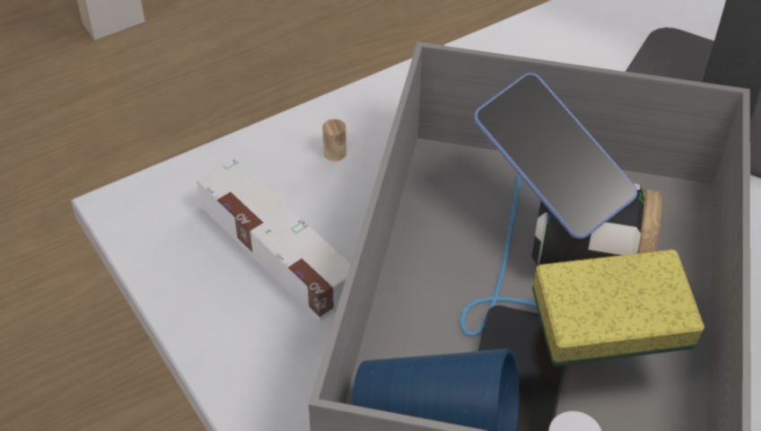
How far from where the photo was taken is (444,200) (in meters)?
1.077

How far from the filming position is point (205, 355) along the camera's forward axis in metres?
0.961

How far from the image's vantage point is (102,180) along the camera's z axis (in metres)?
2.210

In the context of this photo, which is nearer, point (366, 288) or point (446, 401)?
point (446, 401)

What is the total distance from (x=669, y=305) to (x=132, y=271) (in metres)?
0.468

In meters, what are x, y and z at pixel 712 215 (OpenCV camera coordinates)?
(0.310, 0.000, 1.068)

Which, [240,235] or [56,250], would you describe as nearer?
[240,235]

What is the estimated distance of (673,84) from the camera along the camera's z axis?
1.018 m

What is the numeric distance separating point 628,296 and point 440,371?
15.6 cm

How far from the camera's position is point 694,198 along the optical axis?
1081 millimetres

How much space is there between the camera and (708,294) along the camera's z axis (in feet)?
3.295

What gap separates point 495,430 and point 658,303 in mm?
162

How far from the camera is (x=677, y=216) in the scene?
41.97 inches

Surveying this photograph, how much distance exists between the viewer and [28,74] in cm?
241.5

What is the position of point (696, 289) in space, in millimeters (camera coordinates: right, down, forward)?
(280, 65, 1008)

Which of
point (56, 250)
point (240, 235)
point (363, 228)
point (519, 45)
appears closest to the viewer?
point (363, 228)

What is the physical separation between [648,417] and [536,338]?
0.110 metres
